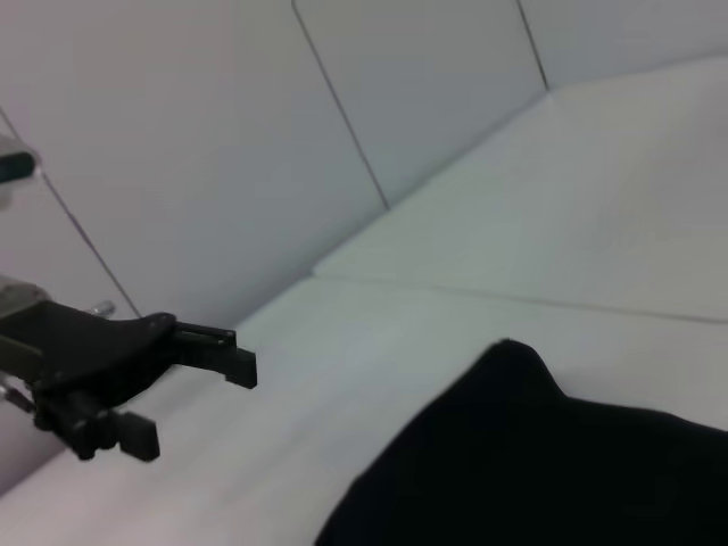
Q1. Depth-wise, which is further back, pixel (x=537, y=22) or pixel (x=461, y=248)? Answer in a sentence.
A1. Of pixel (x=537, y=22) and pixel (x=461, y=248), the one farther from the camera is pixel (x=537, y=22).

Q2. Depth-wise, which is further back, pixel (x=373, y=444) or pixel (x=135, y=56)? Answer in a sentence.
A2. Of pixel (x=373, y=444) and pixel (x=135, y=56), the one farther from the camera is pixel (x=135, y=56).

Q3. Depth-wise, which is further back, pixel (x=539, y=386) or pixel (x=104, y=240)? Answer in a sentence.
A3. Of pixel (x=539, y=386) and pixel (x=104, y=240), the one farther from the camera is pixel (x=104, y=240).

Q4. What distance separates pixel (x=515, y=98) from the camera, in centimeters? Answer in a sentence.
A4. Seen from the camera, pixel (x=515, y=98) lies at a depth of 114.5 centimeters.

